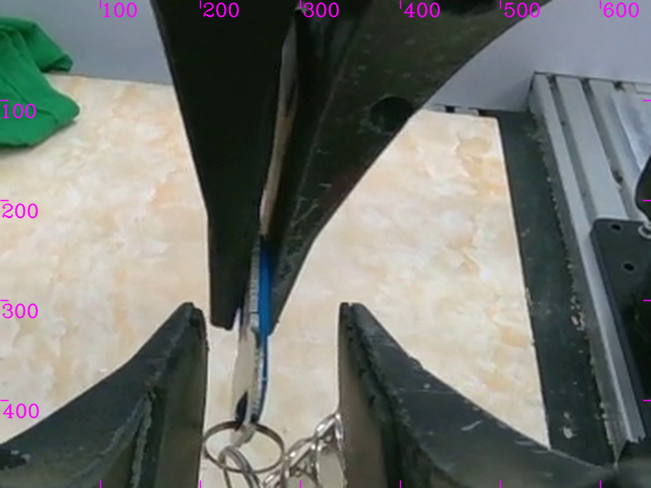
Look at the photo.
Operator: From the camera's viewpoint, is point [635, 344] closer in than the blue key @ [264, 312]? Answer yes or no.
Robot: No
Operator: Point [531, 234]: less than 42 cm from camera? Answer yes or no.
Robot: No
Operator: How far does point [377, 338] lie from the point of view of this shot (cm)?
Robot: It's 12.3 cm away.
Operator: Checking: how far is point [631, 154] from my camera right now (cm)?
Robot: Somewhere near 59.8 cm.
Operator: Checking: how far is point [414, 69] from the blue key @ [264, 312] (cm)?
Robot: Somewhere around 6.2 cm.
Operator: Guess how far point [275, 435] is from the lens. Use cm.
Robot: 35.6 cm.
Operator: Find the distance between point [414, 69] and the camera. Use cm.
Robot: 11.0 cm or so.
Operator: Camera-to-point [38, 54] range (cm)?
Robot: About 62.6 cm from the camera.
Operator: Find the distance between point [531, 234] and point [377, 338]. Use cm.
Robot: Just about 43.8 cm.
